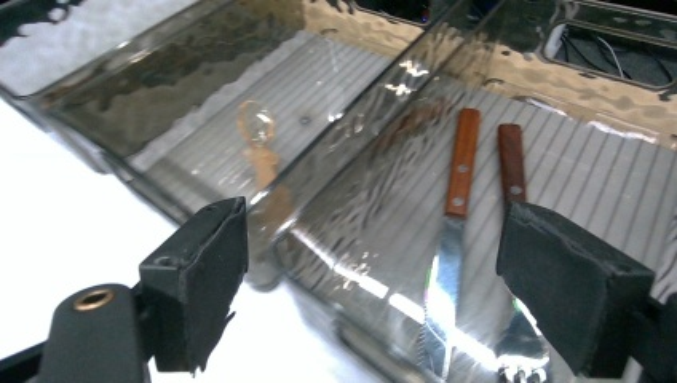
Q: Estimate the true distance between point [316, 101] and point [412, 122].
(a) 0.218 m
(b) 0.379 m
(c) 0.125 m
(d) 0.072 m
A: (c) 0.125 m
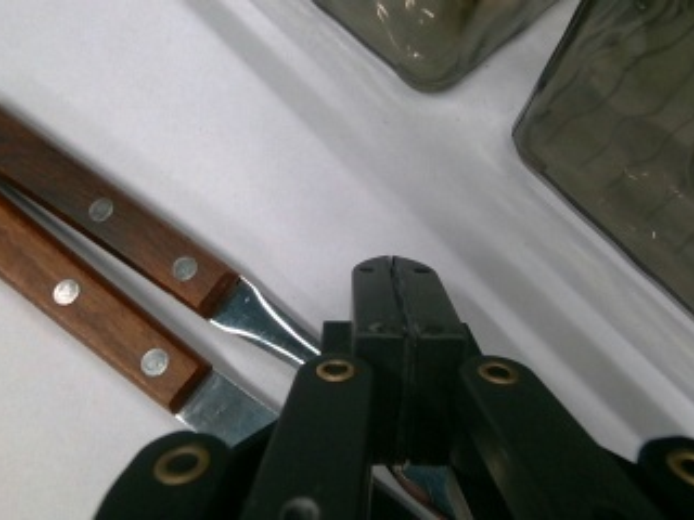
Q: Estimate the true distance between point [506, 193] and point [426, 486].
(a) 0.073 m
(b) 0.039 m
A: (a) 0.073 m
